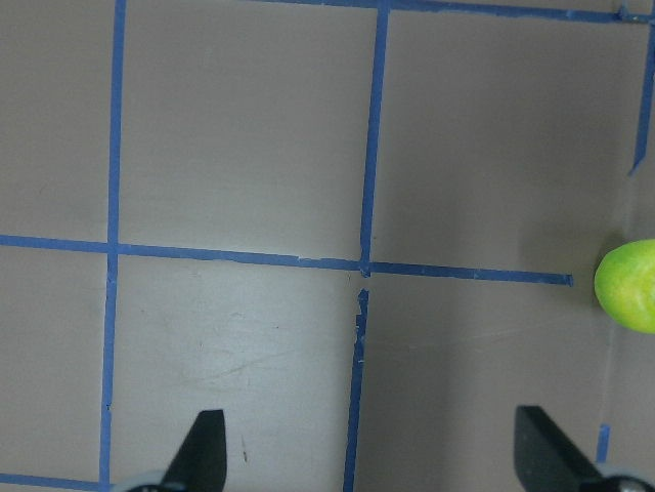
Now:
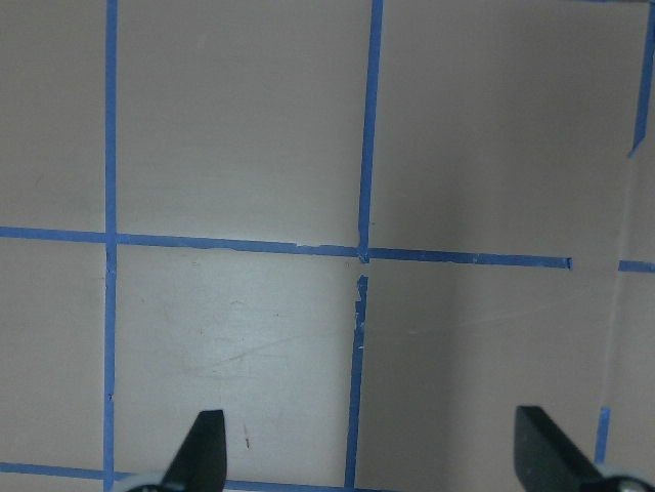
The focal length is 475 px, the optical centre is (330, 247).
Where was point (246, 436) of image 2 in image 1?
[244, 449]
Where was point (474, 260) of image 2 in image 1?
[475, 276]
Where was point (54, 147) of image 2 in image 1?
[58, 156]
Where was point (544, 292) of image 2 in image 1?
[544, 309]
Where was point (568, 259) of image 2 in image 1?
[568, 276]
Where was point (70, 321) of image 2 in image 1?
[69, 330]
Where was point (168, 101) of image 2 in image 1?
[172, 113]
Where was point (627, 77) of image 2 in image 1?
[628, 97]
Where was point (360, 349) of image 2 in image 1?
[360, 362]
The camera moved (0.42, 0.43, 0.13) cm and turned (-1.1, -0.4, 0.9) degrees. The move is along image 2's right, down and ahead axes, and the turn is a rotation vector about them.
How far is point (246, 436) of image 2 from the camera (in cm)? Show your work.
Same point in image 1: (244, 449)
Lens distortion: small
Corrected for the turn = (244, 449) rotated by (1.1, 0.4, -0.9) degrees = (251, 439)
Shift in x = 251 − 246 = 5 px, too small to triangulate
Depth by eye ≈ 46.8 cm
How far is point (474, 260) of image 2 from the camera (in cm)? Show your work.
Same point in image 1: (475, 276)
Lens distortion: small
Corrected for the turn = (475, 276) rotated by (1.1, 0.4, -0.9) degrees = (479, 265)
Shift in x = 479 − 474 = 5 px, too small to triangulate
Depth by eye ≈ 44.3 cm
